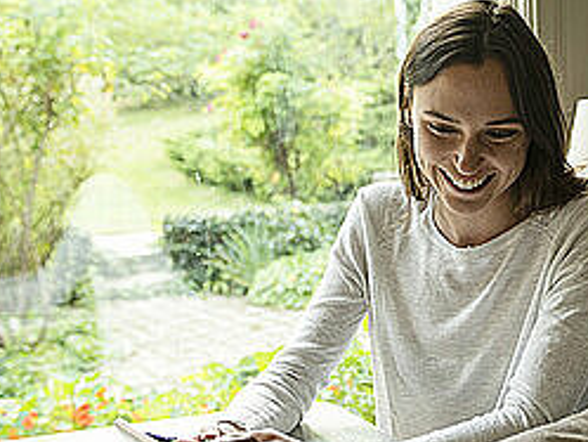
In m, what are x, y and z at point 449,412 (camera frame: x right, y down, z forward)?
(0.24, 0.29, 1.79)

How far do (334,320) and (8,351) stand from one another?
4.70 ft

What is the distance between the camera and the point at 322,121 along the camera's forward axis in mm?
3325

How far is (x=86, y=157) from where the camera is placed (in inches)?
123

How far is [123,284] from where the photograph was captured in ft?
10.5

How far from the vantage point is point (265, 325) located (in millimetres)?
3336

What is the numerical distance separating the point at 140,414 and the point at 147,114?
798mm

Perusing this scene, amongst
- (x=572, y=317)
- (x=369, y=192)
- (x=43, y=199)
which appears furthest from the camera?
(x=43, y=199)

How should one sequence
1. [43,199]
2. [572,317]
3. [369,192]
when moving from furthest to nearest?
[43,199] > [369,192] > [572,317]

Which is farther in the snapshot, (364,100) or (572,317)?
(364,100)

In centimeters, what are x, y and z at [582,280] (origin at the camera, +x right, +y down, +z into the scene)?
(41, 8, 165)

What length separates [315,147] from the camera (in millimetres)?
3326

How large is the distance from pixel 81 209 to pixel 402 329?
1.45 meters

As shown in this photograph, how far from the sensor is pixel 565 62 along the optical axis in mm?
3153

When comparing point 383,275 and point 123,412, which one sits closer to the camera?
point 383,275

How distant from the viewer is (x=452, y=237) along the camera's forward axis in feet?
6.07

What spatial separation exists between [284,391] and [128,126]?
1.53m

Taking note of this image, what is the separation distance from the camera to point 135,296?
3205mm

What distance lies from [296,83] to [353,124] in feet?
0.65

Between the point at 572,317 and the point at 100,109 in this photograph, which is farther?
the point at 100,109

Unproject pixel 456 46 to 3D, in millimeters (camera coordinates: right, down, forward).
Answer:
(240, -259, 1744)

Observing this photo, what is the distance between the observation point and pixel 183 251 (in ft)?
10.6

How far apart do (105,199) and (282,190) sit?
48cm
